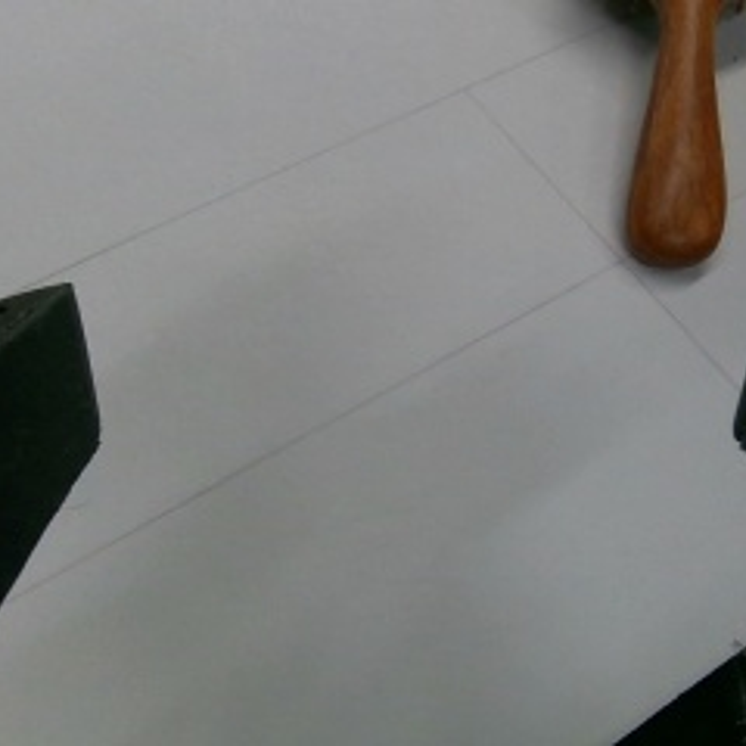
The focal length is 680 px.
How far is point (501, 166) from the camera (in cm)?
23.6
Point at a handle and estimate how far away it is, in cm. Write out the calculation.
Pixel: (676, 191)
Edges: (641, 133), (719, 133)
Apparent size = 719 − 641 = 78 px
True size ≈ 2.4 cm
Distance from the camera = focal length × true size ÷ apparent size = 680 × 2.4 ÷ 78 = 20.9 cm
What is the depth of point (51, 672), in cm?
16.3
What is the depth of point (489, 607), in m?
0.17
